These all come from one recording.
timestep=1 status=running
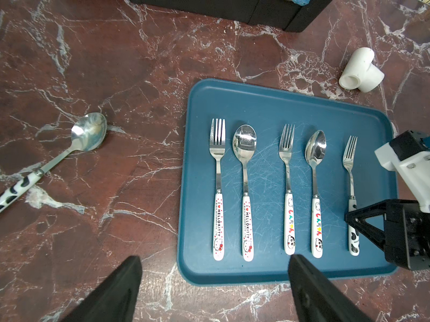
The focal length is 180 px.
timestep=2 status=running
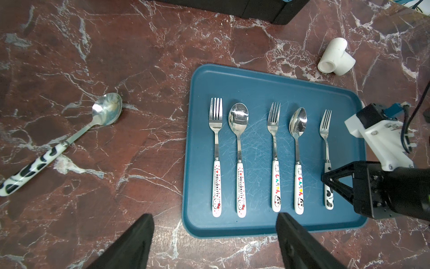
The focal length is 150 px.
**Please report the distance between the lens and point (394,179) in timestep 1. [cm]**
The depth is 32.7 cm.

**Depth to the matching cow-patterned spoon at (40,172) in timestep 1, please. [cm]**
Somewhere near 21.4 cm.

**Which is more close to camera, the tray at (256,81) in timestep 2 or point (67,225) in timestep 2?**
Point (67,225) in timestep 2, by the look of it.

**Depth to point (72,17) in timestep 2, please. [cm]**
About 23.7 cm from the camera.

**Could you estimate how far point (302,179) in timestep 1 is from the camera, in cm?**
Depth: 29.0 cm.

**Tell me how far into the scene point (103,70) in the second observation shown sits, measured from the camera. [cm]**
Approximately 23.8 cm.

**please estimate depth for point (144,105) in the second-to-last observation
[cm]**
Roughly 25.6 cm.

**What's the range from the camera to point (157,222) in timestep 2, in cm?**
23.1 cm, roughly.

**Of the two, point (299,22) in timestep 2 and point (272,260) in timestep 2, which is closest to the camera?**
Point (272,260) in timestep 2 is closer to the camera.

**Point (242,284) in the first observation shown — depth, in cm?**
Depth: 24.4 cm.

